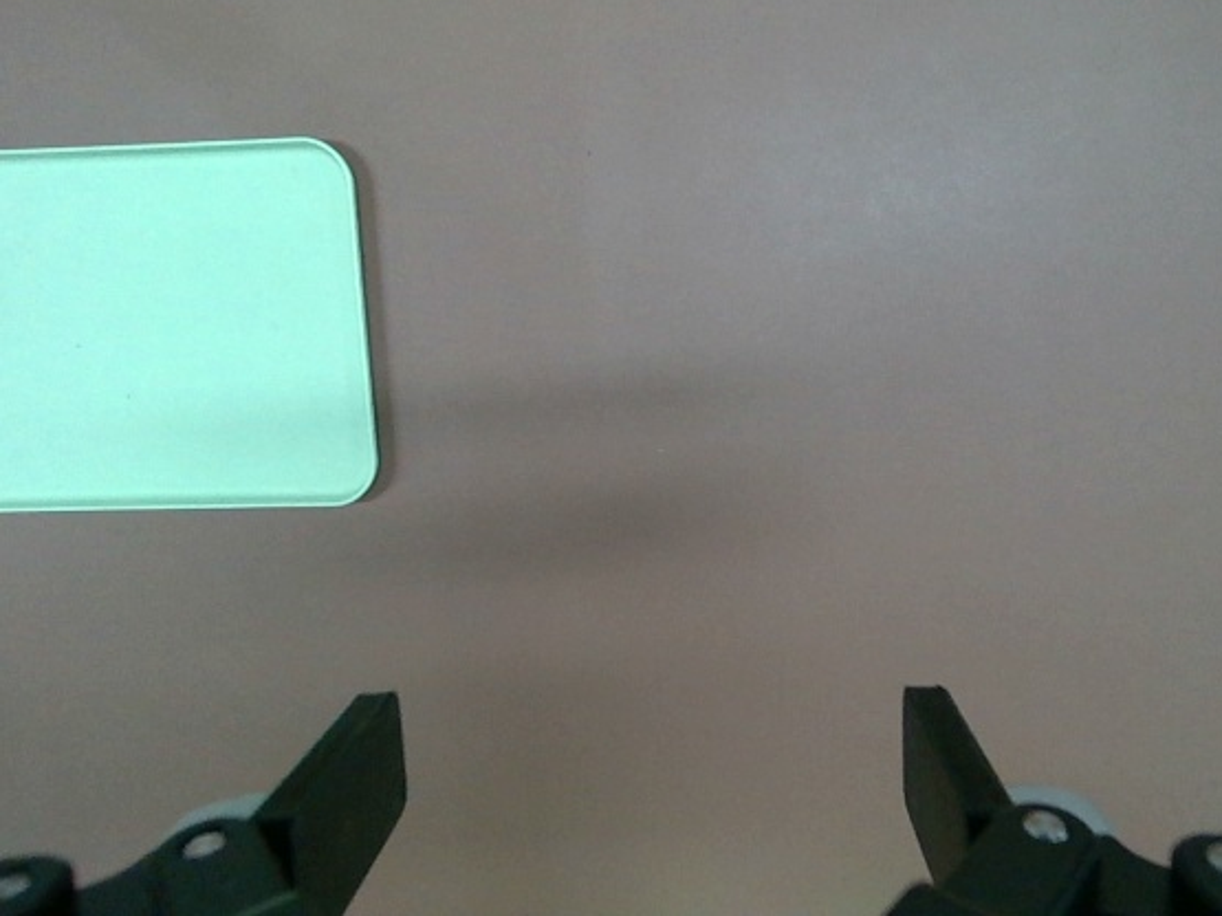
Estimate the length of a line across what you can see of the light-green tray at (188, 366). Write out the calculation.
Actual size ≈ 26.7 cm
Opposite edges: (181, 145), (188, 506)
Size in pixels = √((188 - 181)² + (506 - 145)²) = 361 px
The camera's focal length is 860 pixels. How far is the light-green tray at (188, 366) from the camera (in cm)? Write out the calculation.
Depth = focal length × actual size / size in pixels = 860 × 26.7 / 361 = 63.6 cm
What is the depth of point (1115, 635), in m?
0.620
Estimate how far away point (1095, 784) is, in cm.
63.7
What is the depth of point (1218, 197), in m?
0.572
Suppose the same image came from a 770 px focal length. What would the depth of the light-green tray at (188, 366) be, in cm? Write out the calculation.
Depth = focal length × actual size / size in pixels = 770 × 26.7 / 361 = 57.0 cm
